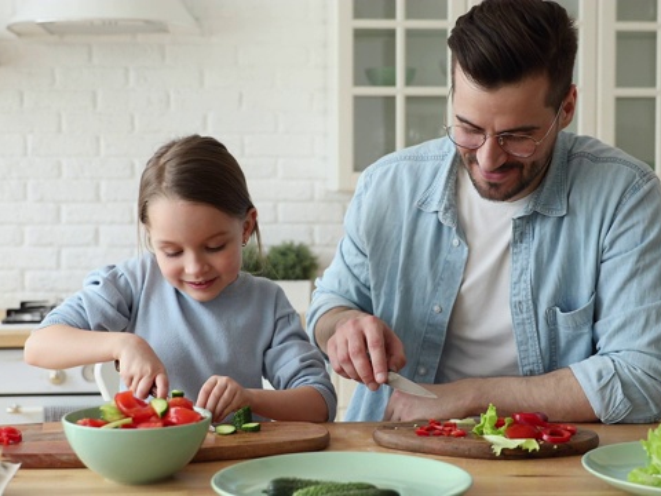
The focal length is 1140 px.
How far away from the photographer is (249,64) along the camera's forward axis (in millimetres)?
4083

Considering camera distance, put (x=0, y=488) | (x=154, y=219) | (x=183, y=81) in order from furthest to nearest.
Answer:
(x=183, y=81)
(x=154, y=219)
(x=0, y=488)

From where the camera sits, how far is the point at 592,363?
196cm

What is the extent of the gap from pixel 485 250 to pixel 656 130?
6.38 ft

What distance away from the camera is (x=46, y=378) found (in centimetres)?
343

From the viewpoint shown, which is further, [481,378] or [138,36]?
[138,36]

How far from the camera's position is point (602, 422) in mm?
1919

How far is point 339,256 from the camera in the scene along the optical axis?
7.52 feet

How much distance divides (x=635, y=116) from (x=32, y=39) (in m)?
2.12

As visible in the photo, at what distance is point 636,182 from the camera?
6.96ft

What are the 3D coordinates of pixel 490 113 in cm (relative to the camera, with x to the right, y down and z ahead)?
(28, -23, 198)

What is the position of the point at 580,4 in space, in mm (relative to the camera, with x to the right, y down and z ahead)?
(845, -822, 3842)

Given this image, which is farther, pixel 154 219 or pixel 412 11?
pixel 412 11

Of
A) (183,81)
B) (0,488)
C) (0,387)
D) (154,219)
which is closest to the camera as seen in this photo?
(0,488)

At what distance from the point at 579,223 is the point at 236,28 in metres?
2.24

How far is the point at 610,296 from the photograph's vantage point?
206 cm

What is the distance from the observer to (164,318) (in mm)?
2130

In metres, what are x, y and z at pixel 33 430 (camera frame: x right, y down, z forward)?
(-0.45, 0.28, 1.75)

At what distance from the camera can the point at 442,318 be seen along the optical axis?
2171mm

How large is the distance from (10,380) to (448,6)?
6.10 ft

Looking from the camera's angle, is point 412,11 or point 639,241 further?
point 412,11

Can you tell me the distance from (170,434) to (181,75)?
279 cm

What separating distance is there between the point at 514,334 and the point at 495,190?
27cm
